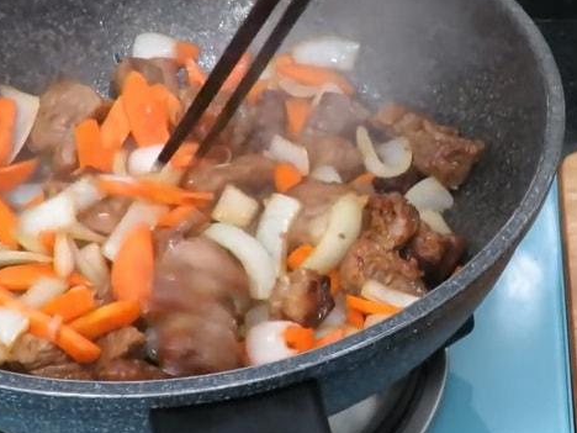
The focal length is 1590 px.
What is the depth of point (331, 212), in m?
0.722
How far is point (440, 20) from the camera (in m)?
0.758
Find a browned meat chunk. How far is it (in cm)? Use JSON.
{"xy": [197, 309], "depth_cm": 66.4}
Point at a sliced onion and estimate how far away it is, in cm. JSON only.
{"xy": [338, 233], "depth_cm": 71.5}
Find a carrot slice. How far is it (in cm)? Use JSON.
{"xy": [133, 267], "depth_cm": 69.0}
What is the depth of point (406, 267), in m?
0.707
